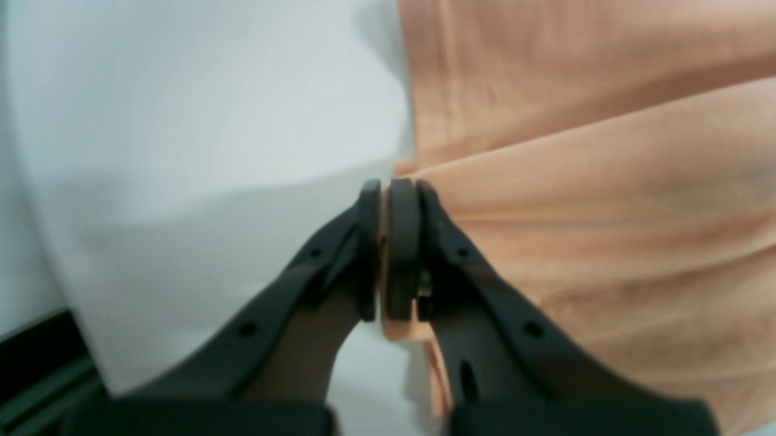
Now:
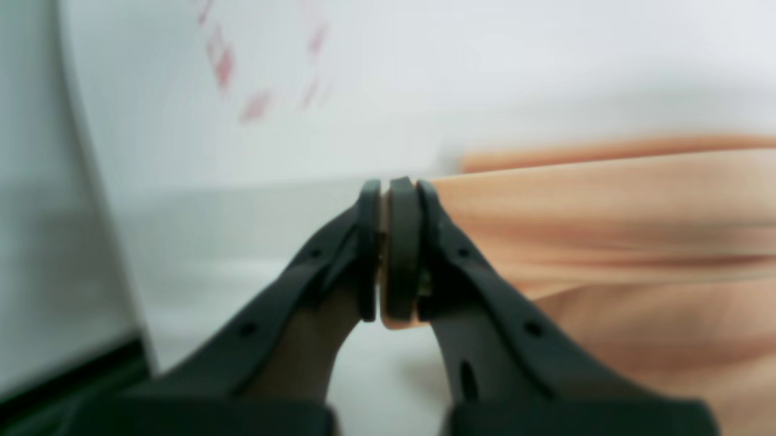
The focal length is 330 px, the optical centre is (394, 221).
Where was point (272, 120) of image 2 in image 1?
[164, 28]
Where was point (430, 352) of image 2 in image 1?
hidden
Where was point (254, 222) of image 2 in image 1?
[165, 157]
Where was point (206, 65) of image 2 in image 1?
out of view
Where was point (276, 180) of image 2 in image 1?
[179, 102]
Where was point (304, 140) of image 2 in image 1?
[201, 47]
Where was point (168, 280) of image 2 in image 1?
[92, 236]
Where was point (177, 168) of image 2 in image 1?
[78, 104]
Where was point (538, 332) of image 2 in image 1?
on the gripper
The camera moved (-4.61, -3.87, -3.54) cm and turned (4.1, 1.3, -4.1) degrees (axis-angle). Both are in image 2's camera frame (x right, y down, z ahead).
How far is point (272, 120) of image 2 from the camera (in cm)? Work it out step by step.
In image 1: (164, 28)
Lens distortion: small
Corrected for the turn = (164, 28) rotated by (-4.1, -1.3, 4.1) degrees = (176, 40)
Disparity in x = 176 - 272 = -96 px
Pixels from centre = 176 - 394 = -218 px
Depth = (focal length * move right - pixels from centre * move ahead) / disparity = (330 * (-4.61) - (-218) * (-3.54)) / (-96) = (-1521.3 - 771.72) / (-96) = -2293.02 / (-96) = 23.9 cm
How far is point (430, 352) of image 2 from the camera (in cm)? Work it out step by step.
In image 1: hidden, so can't triangulate
Depth by eye ≈ 22.3 cm
